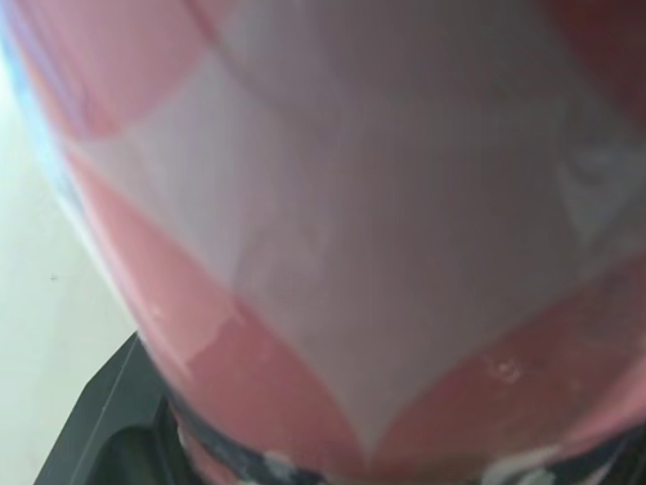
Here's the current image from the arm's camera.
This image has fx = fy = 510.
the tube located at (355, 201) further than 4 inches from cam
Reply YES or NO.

NO

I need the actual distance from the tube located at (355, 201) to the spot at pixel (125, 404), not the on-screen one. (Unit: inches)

1.6

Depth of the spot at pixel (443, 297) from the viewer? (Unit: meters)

0.054

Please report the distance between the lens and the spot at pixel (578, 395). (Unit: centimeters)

5.7

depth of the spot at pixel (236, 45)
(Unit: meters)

0.054

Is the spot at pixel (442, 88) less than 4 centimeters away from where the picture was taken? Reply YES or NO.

NO

